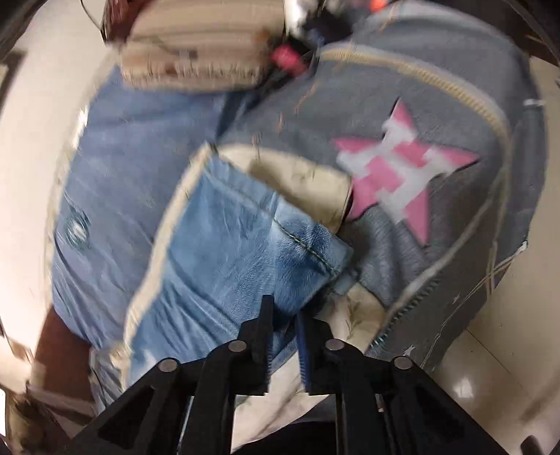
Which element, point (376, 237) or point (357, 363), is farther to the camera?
point (376, 237)

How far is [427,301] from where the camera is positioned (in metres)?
0.097

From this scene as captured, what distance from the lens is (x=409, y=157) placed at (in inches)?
4.68

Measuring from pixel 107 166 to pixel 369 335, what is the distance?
0.637 meters

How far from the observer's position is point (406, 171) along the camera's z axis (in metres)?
0.119

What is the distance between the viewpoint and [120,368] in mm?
516

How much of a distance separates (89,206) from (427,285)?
72.8cm

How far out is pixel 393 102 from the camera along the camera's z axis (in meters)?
0.133

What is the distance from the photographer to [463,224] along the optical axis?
9.3cm

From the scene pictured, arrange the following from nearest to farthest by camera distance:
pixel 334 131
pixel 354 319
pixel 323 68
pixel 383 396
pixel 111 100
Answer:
pixel 383 396 < pixel 354 319 < pixel 334 131 < pixel 323 68 < pixel 111 100

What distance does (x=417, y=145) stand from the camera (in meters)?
0.117

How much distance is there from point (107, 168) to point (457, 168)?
66.0 cm

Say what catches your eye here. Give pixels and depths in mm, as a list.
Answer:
- cream cloth (298, 178): 170 mm
- pink star (405, 174): 119 mm

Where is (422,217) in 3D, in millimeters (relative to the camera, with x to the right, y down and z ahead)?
(79, -7, 109)

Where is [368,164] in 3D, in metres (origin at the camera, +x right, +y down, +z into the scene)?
(0.057, -0.041, 0.136)

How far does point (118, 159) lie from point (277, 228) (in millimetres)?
533

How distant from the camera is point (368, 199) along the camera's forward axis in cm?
13.1

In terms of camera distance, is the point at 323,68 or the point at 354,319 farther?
the point at 323,68
